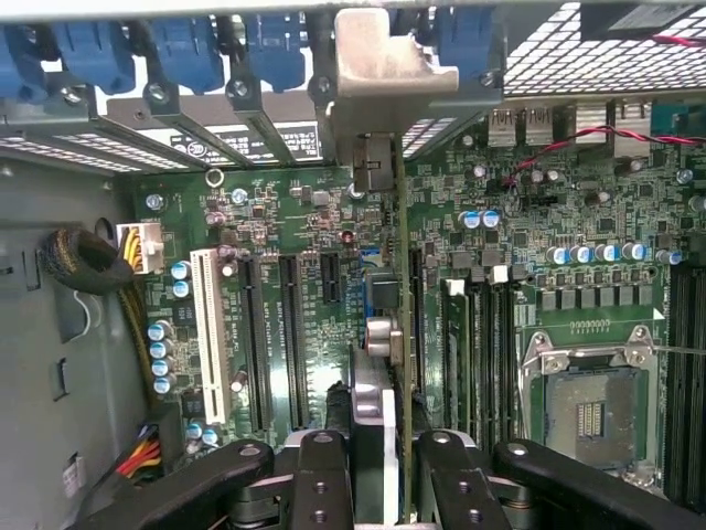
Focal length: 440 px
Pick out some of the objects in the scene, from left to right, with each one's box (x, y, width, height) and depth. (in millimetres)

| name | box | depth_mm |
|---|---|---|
| black cable bundle | [42, 229, 91, 66] | 157 |
| blue plastic clip | [52, 21, 84, 74] | 92 |
| green computer motherboard | [133, 124, 573, 362] | 227 |
| blue plastic clip | [150, 17, 75, 78] | 93 |
| blue plastic clip | [244, 13, 60, 80] | 96 |
| blue plastic clip | [434, 7, 60, 75] | 93 |

